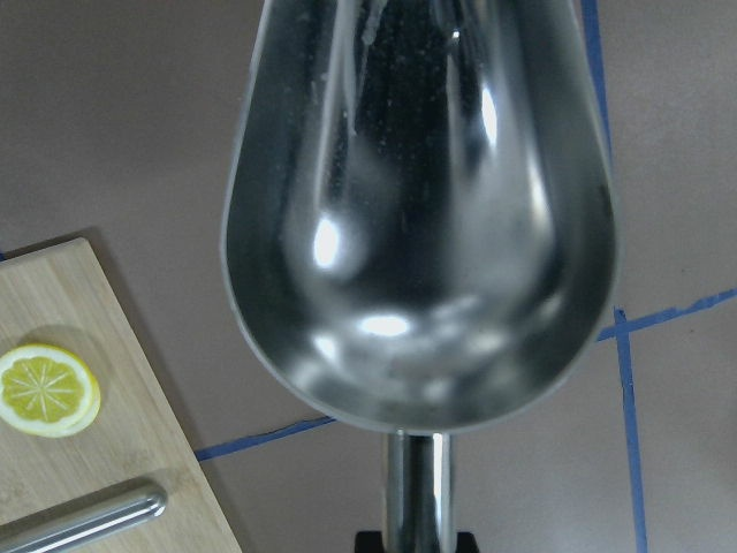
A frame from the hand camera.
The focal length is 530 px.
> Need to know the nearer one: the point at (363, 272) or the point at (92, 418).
the point at (363, 272)
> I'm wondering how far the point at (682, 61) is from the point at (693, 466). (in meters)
0.343 m
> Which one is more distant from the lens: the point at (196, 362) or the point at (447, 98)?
the point at (196, 362)
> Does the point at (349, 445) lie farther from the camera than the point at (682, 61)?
yes
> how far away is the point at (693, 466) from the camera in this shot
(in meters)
0.471 m
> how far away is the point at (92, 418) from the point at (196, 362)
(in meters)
0.073 m
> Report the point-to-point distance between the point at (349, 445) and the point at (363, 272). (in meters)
0.335 m
